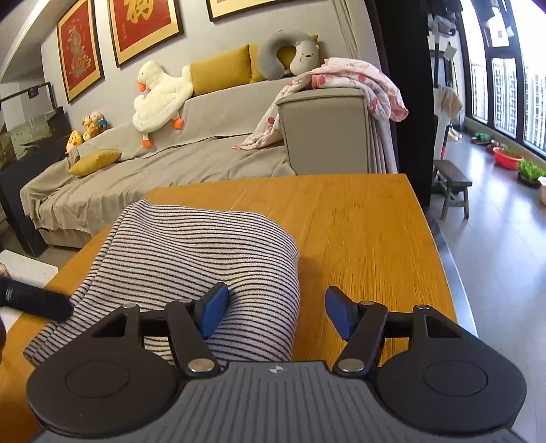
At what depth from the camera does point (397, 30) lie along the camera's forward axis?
71.2 centimetres

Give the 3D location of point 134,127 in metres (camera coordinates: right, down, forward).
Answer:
(-0.975, -0.713, 1.444)

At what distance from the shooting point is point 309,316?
0.189m

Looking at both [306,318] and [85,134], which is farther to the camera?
[85,134]

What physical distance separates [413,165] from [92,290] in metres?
1.293

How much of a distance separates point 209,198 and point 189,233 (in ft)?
0.886

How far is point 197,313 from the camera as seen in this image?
0.308 feet

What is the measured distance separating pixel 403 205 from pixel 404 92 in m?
0.911

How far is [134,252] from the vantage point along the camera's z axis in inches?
5.66

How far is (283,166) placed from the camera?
710 millimetres

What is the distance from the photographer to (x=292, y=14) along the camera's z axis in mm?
1040

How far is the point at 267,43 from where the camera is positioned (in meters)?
1.043

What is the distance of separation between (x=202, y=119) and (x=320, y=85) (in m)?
0.874

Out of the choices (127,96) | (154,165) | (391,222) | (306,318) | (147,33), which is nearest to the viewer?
(306,318)

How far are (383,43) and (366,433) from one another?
115.9 cm

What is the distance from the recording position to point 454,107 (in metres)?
1.069

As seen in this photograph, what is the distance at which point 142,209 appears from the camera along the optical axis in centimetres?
17.8

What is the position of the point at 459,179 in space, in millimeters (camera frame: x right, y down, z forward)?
(892, -249, 984)

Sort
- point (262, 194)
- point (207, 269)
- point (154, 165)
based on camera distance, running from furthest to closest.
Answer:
point (154, 165) → point (262, 194) → point (207, 269)

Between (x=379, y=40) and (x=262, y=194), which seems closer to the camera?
(x=262, y=194)

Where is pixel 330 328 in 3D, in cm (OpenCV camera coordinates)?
(4.0, 7.3, 17.6)

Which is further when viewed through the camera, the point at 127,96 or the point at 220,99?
the point at 127,96

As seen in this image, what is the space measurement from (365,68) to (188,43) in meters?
1.247
